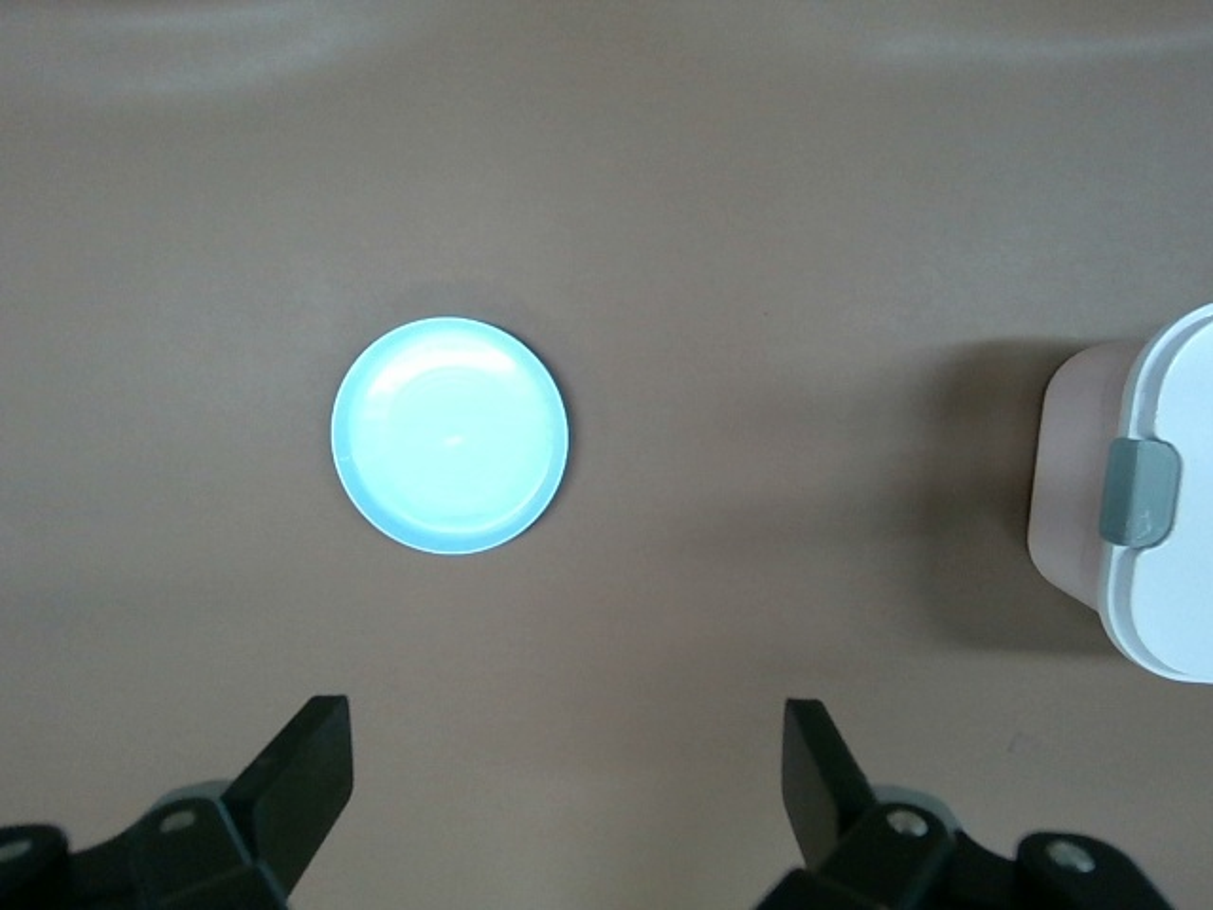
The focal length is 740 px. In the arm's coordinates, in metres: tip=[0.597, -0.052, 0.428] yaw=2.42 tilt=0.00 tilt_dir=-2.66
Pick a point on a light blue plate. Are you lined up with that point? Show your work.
Light blue plate: pixel (450, 433)
Spot straight below the gripper: (600, 494)
Error right in the picture ≈ -0.118 m
Error up in the picture ≈ 0.052 m
Picture right, in the arm's axes = (cos(yaw), sin(yaw)) = (cos(2.42), sin(2.42)) = (-0.751, 0.661)
Picture up, in the arm's axes = (-sin(yaw), cos(yaw)) = (-0.661, -0.751)
Move = error right × picture right + error up × picture up = -0.118 × (-0.751, 0.661) + 0.052 × (-0.661, -0.751) = (0.054, -0.117) m
New position = tip + move = (0.597, -0.052) + (0.054, -0.117) = (0.651, -0.169) m
Distance to move = √(0.054² + (-0.117)²) = 0.129 m
Lined up (within 0.02 m)? 0.129 ≥ 0.02, so no
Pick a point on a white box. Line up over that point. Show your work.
White box: pixel (1160, 501)
Spot straight below the gripper: (600, 494)
Error right in the picture ≈ 0.340 m
Error up in the picture ≈ 0.009 m
Picture right, in the arm's axes = (cos(yaw), sin(yaw)) = (cos(2.42), sin(2.42)) = (-0.751, 0.661)
Picture up, in the arm's axes = (-sin(yaw), cos(yaw)) = (-0.661, -0.751)
Move = error right × picture right + error up × picture up = 0.340 × (-0.751, 0.661) + 0.009 × (-0.661, -0.751) = (-0.261, 0.218) m
New position = tip + move = (0.597, -0.052) + (-0.261, 0.218) = (0.336, 0.166) m
Distance to move = √((-0.261)² + 0.218²) = 0.340 m
Already lined up (within 0.02 m)? 0.340 ≥ 0.02, so no
